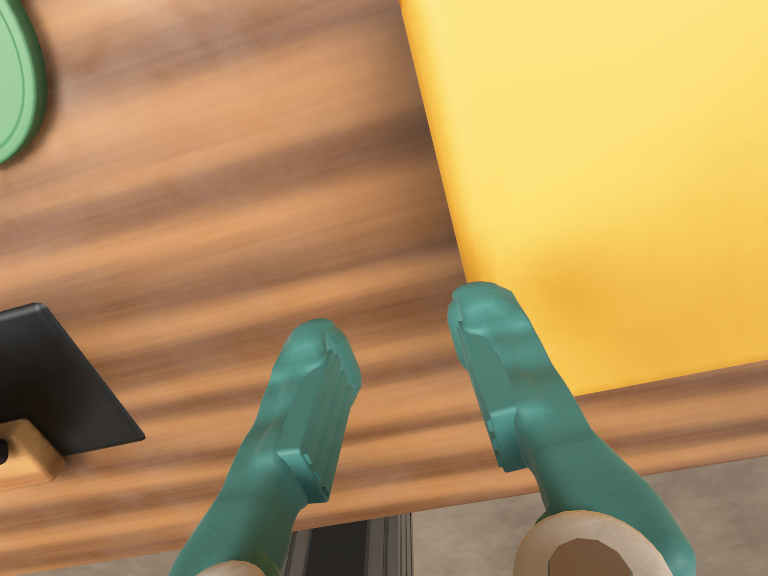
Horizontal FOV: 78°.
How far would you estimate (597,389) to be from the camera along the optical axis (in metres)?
0.182

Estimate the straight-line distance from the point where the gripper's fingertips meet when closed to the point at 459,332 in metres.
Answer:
0.020

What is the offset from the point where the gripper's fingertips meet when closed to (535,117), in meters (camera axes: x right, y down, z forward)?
(0.037, -0.060, 0.009)

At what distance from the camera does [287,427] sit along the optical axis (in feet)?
0.310

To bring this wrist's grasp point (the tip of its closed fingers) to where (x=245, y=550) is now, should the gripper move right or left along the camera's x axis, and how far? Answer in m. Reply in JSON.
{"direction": "left", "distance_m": 0.027}

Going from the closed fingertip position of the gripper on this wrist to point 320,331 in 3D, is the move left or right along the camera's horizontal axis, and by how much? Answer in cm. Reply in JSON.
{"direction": "left", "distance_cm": 2.0}

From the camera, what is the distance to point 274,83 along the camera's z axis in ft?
0.744

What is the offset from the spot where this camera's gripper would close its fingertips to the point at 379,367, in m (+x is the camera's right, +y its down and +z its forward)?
(-0.008, 0.039, 0.191)

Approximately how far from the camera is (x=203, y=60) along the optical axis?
0.731ft

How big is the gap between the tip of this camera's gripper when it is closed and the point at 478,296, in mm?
25

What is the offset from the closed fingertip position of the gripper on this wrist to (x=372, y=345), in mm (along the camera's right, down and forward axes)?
(-12, 23, 182)

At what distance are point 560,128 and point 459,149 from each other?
0.092 feet

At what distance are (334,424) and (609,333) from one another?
110 mm

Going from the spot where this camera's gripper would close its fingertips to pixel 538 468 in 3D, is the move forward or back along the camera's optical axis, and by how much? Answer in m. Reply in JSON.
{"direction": "back", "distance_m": 0.048}

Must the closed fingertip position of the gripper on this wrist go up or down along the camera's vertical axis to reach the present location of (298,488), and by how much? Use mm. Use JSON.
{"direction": "down", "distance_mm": 26}

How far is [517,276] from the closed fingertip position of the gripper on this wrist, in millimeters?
55

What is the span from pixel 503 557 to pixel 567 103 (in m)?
1.968

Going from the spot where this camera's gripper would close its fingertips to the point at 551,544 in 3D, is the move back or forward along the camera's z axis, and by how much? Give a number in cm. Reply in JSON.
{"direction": "back", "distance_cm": 6.2}

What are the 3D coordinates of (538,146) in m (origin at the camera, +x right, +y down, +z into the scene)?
(0.044, -0.040, 0.135)

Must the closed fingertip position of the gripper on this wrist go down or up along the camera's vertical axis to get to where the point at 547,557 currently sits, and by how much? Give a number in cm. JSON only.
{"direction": "down", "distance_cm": 2.0}
